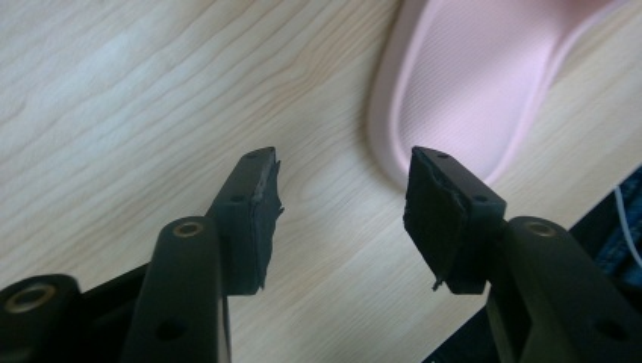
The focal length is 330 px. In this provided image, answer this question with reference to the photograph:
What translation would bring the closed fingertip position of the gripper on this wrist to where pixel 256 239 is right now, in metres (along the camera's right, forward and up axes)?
(-0.026, -0.028, -0.013)

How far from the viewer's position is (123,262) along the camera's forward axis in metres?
0.180

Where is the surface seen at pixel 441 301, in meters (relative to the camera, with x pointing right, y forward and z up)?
(0.076, 0.208, -0.076)

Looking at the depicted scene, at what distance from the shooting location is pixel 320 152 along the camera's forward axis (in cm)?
19.5

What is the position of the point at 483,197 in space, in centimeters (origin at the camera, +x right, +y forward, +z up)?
(4.0, 8.1, -0.4)

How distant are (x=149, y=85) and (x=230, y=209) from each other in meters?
0.136

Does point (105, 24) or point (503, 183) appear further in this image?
point (503, 183)

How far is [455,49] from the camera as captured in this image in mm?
206

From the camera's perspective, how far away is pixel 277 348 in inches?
7.61

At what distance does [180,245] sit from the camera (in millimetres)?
71

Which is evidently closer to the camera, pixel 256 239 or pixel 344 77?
pixel 256 239

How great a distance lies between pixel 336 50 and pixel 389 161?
73mm

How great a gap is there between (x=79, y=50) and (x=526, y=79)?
0.266 m

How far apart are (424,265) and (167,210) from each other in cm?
15.6

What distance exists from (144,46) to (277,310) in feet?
0.547

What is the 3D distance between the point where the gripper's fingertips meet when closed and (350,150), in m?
0.088

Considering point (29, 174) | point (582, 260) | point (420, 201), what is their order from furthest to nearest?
point (29, 174)
point (420, 201)
point (582, 260)

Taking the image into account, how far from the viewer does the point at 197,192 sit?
185 millimetres

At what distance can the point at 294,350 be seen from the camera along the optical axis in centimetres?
19.5

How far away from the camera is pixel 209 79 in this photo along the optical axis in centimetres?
18.4

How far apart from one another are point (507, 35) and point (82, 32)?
0.824 ft

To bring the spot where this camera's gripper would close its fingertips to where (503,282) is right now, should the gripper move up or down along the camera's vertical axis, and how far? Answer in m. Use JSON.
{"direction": "down", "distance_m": 0.021}

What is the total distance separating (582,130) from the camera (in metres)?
0.220

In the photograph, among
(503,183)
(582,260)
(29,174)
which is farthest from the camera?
(503,183)

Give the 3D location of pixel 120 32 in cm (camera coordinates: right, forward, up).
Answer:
(-10.9, 17.6, 8.1)

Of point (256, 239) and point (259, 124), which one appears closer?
point (256, 239)

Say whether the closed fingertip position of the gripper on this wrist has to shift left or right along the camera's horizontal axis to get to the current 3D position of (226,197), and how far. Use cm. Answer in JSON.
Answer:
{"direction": "left", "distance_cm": 3.4}
